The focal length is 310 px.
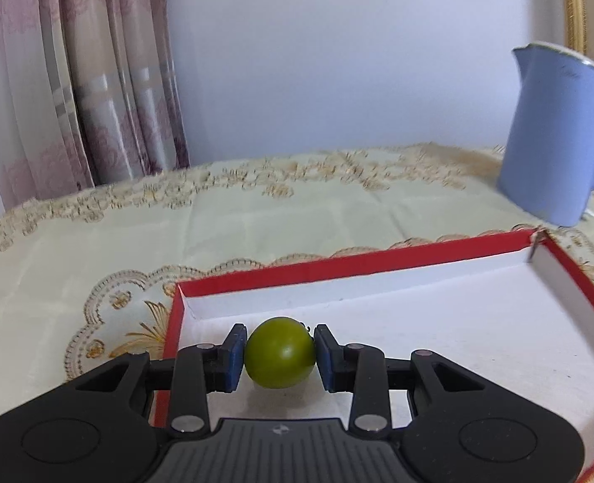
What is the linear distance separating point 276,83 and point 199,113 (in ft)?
1.02

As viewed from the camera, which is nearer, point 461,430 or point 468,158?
point 461,430

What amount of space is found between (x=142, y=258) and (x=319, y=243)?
167mm

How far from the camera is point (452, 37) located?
78.9 cm

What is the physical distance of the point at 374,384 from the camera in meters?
0.08

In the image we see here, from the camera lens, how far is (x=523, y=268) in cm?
23.4

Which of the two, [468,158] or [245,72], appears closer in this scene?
[468,158]

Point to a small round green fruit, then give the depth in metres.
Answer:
(281,353), 0.123 metres

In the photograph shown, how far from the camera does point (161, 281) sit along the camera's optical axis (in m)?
0.24

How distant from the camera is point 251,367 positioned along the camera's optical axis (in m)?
0.12

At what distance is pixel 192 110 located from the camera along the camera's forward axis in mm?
1045

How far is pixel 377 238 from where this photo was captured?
0.29 m

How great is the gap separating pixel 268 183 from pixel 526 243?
0.30m

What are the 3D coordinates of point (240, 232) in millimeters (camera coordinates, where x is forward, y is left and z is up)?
(297, 54, 8)

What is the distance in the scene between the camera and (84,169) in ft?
2.00

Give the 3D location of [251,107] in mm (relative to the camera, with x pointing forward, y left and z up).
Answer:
(1020, 154, 471)

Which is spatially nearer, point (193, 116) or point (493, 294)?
point (493, 294)

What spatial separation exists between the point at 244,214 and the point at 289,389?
0.668ft
